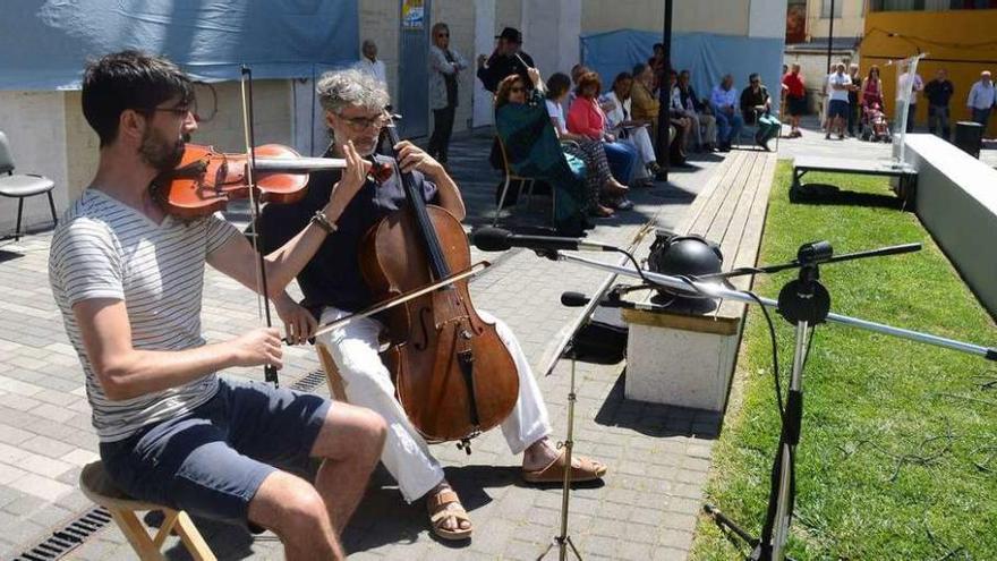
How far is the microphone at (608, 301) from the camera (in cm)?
265.8
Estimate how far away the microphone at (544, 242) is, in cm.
265.0
